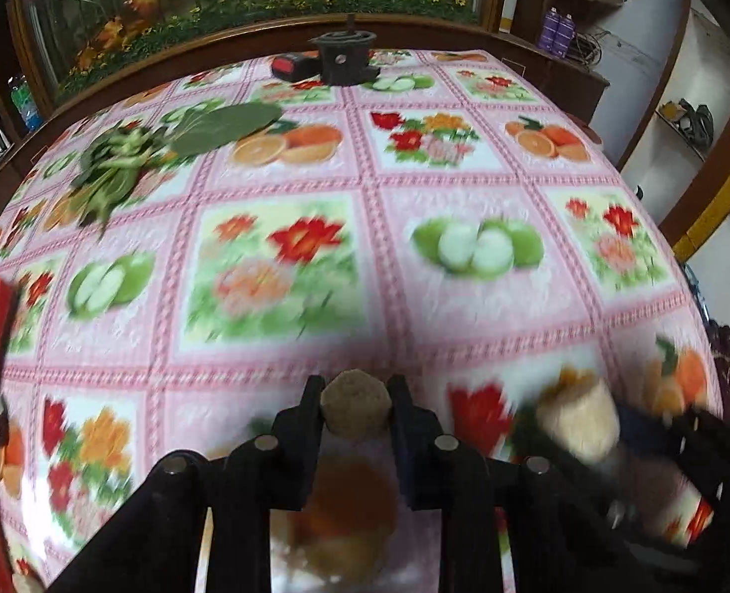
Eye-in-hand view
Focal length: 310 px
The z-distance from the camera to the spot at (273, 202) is 0.18 m.
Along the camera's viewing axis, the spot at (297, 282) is 0.15 m out.
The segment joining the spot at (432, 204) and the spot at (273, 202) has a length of 0.10 m.
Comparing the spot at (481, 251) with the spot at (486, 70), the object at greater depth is the spot at (486, 70).
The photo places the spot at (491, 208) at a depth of 0.19 m.
